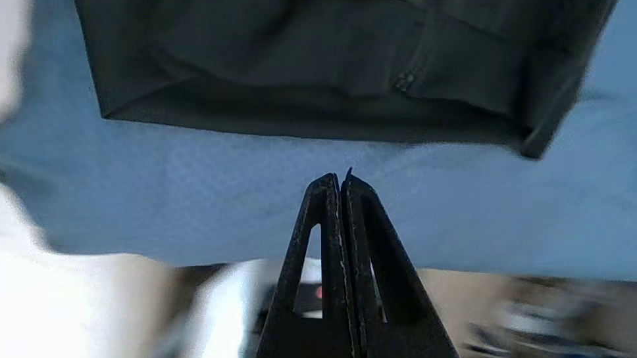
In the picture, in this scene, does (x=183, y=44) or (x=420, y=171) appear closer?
(x=183, y=44)

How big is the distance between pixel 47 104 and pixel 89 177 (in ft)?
0.166

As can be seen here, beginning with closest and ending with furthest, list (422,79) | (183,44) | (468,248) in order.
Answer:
(183,44), (422,79), (468,248)

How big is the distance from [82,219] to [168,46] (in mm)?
142

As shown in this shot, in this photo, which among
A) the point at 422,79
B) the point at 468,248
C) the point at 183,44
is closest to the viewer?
the point at 183,44

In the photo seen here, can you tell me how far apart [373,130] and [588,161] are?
11.55 inches

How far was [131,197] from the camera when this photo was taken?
0.926 feet

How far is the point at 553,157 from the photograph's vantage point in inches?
17.69

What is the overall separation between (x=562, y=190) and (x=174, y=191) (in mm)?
405

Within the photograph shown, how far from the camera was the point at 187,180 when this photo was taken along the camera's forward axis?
0.948 ft

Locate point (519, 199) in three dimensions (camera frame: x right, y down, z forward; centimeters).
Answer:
(20.4, 2.1, 44.9)

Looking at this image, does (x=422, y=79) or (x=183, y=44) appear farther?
(x=422, y=79)

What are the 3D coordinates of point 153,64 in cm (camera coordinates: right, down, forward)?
(-9.5, -6.5, 24.5)

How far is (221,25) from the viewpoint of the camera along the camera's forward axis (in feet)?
0.793

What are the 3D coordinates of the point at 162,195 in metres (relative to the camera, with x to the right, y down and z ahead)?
(-0.106, 0.011, 0.286)

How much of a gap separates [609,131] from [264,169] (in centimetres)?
39.4

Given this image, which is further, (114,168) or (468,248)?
(468,248)

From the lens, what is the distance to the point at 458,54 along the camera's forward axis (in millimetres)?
331

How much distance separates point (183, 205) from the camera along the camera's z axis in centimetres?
29.5

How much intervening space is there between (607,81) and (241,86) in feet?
1.288

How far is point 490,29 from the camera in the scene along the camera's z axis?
0.332 metres

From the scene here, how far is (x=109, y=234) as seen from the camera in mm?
299

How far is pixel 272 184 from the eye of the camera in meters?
0.320
